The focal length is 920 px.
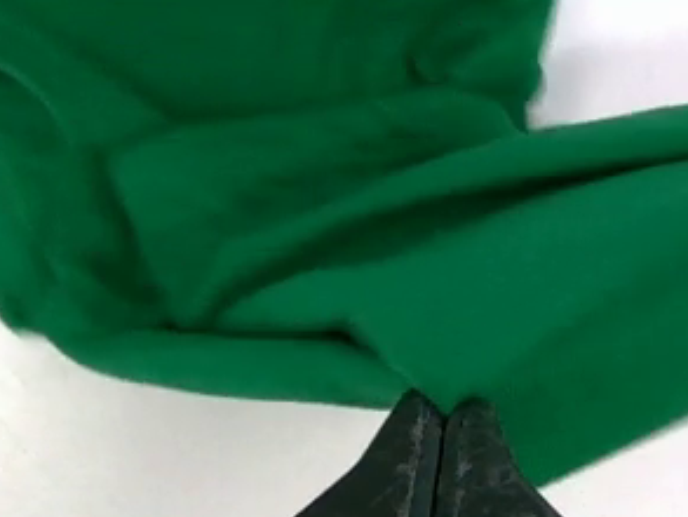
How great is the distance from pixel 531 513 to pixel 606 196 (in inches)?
4.14

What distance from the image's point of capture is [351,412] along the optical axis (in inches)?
13.60

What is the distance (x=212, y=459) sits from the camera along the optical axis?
32.9 centimetres

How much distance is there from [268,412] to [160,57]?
12.7 cm

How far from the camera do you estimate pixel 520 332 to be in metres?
0.160

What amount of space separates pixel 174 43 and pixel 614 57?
17.0 cm

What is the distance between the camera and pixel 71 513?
0.314 m

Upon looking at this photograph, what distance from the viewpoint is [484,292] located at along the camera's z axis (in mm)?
168

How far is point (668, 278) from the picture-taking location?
17.0 centimetres

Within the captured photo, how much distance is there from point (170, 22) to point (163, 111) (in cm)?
2.6

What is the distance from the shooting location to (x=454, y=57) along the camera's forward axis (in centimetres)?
31.1

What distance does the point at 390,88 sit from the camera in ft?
1.003

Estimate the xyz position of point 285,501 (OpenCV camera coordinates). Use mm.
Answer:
(-21, 90, 344)

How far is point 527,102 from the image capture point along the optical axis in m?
0.326

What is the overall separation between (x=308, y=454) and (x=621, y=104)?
0.182 m

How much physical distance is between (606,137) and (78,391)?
0.191 m

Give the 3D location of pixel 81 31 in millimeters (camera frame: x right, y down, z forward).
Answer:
(-71, -62, 269)

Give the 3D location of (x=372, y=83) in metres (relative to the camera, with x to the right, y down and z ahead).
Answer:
(0.010, -0.056, 0.302)
